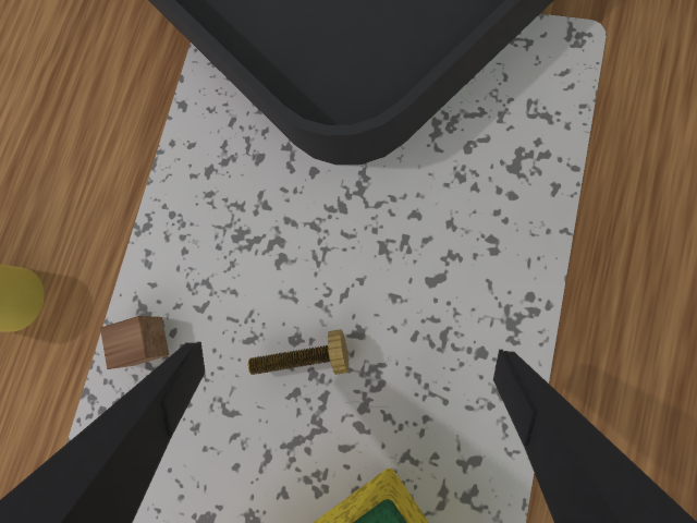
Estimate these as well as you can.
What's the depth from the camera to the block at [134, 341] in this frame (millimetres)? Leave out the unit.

187

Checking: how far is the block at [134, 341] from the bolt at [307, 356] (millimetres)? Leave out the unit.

79

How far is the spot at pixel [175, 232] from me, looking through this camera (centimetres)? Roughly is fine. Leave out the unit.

21

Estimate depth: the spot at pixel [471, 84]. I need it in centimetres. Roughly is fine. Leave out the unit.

21

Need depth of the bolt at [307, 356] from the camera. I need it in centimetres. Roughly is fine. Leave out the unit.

18

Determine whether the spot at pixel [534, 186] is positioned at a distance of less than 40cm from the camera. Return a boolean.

True

